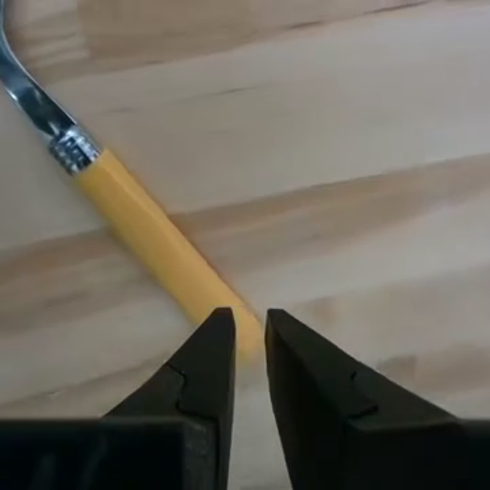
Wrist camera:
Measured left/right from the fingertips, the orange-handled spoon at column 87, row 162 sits 0.044 metres left.
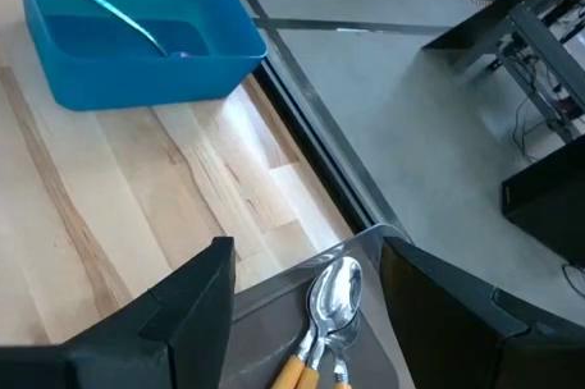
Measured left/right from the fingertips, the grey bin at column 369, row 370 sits 0.064 metres right.
